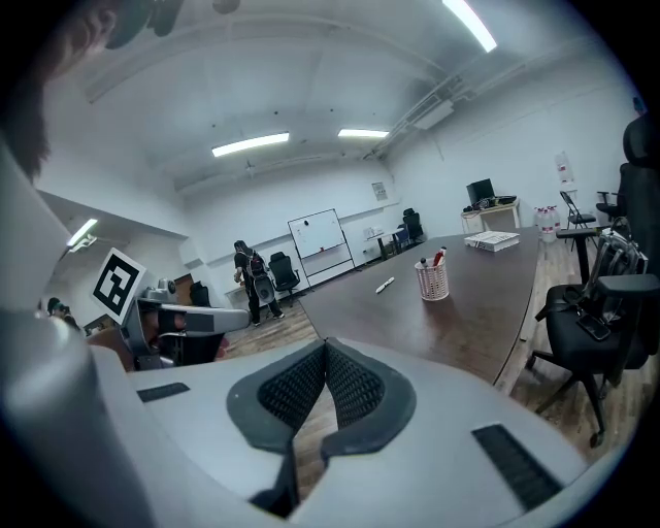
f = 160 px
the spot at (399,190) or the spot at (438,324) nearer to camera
The spot at (438,324) sits closer.
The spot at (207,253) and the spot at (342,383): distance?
Around 398.8 centimeters, point to point.
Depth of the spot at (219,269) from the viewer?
307.6 centimeters from the camera.
